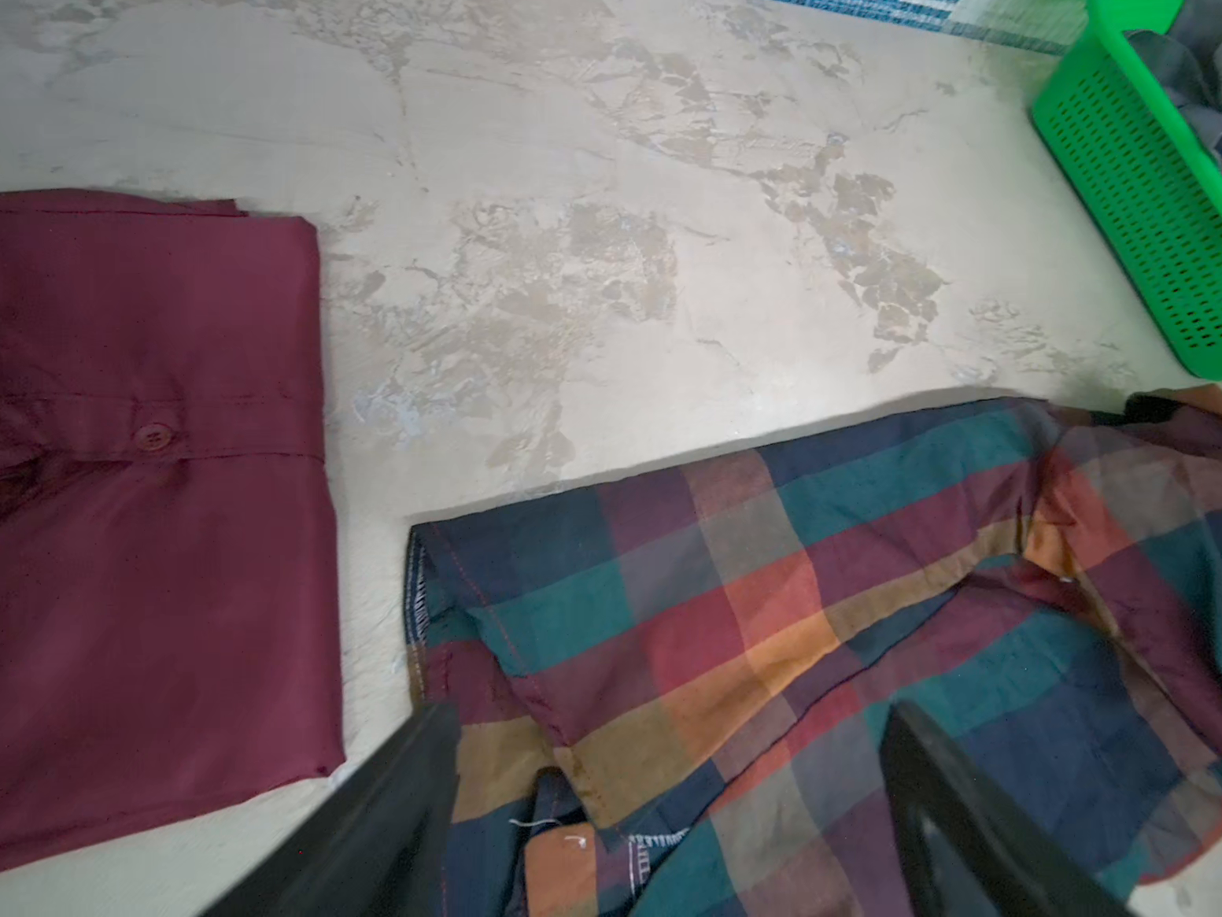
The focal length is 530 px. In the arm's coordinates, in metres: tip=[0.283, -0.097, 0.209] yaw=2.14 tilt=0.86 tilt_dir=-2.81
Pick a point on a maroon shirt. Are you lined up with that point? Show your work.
Maroon shirt: pixel (131, 528)
Going straight down, the gripper lands at: (565, 679)
Gap right in the picture ≈ -0.182 m
Gap up in the picture ≈ 0.057 m
Picture right, in the arm's axes = (cos(yaw), sin(yaw)) = (cos(2.14), sin(2.14)) = (-0.539, 0.842)
Picture up, in the arm's axes = (-sin(yaw), cos(yaw)) = (-0.842, -0.539)
Move = gap right × picture right + gap up × picture up = -0.182 × (-0.539, 0.842) + 0.057 × (-0.842, -0.539) = (0.050, -0.184) m
Target = tip + move = (0.283, -0.097) + (0.050, -0.184) = (0.333, -0.281) m
Length of the move = √(0.050² + (-0.184)²) = 0.191 m
Lined up (within 0.02 m)? 0.191 ≥ 0.02, so no
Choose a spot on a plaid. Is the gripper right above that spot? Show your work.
Plaid: pixel (802, 626)
Going straight down, the gripper lands at: (565, 679)
Gap right in the picture ≈ 0.124 m
Gap up in the picture ≈ 0.021 m
Picture right, in the arm's axes = (cos(yaw), sin(yaw)) = (cos(2.14), sin(2.14)) = (-0.539, 0.842)
Picture up, in the arm's axes = (-sin(yaw), cos(yaw)) = (-0.842, -0.539)
Move = gap right × picture right + gap up × picture up = 0.124 × (-0.539, 0.842) + 0.021 × (-0.842, -0.539) = (-0.085, 0.093) m
Target = tip + move = (0.283, -0.097) + (-0.085, 0.093) = (0.198, -0.004) m
Length of the move = √((-0.085)² + 0.093²) = 0.126 m
Lined up (within 0.02 m)? 0.126 ≥ 0.02, so no
